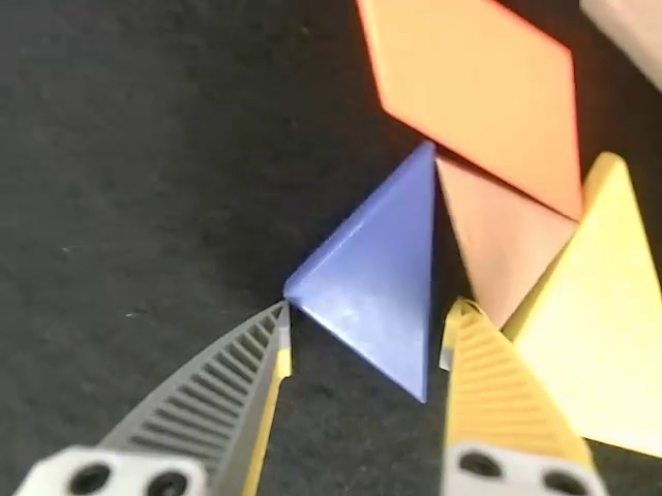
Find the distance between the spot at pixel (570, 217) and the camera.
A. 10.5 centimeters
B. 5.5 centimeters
A.
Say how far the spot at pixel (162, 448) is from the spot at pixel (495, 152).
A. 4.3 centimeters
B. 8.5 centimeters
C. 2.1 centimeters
B.
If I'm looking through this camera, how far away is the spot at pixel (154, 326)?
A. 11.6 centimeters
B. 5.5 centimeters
A.
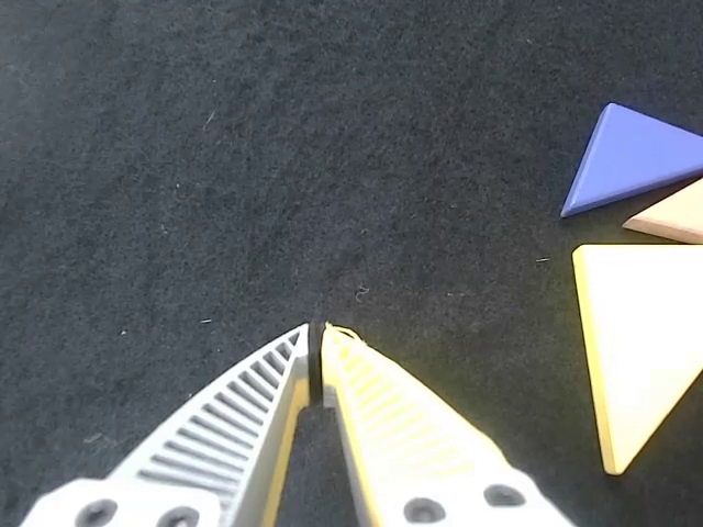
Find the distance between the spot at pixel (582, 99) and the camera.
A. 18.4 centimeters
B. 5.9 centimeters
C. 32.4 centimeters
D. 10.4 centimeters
A.
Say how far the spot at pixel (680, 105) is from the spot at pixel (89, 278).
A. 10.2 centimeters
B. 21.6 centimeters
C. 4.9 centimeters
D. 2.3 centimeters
B.
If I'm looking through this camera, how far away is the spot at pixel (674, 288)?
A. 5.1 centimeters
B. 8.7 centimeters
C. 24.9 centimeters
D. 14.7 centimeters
D.
